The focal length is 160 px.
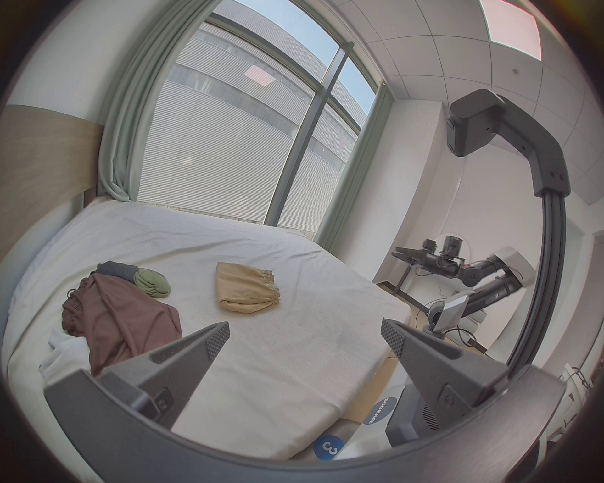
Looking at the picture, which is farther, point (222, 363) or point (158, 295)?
point (158, 295)

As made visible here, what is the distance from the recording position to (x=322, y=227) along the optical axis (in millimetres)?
2161

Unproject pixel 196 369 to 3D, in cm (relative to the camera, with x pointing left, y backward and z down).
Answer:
(4.8, -5.4, 5.9)

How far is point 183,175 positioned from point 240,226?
2.157 ft

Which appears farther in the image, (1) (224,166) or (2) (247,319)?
(1) (224,166)

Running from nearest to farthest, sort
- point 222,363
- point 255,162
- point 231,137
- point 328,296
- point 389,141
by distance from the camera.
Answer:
point 222,363 → point 328,296 → point 231,137 → point 255,162 → point 389,141

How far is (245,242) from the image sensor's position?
1.04 metres

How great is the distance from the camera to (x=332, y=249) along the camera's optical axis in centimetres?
240.0

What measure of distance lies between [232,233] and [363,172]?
194.8 centimetres

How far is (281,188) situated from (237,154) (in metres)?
0.57

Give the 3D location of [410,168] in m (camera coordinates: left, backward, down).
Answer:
(-1.424, -1.779, -0.962)

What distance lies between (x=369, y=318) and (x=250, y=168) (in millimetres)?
1546

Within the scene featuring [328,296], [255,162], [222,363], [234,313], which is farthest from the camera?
[255,162]

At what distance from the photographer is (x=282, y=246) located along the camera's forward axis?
1.26 metres

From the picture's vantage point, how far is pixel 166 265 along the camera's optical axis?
1.678ft

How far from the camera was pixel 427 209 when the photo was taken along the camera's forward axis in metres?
2.17

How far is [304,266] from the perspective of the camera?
1064mm

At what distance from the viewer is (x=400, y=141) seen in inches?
72.89

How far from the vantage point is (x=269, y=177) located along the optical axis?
1.63 metres

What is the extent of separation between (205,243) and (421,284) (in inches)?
111.50

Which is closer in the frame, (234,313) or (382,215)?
(234,313)

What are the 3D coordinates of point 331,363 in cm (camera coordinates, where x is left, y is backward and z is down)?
(-9.2, -42.9, 38.0)

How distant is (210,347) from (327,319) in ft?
2.12
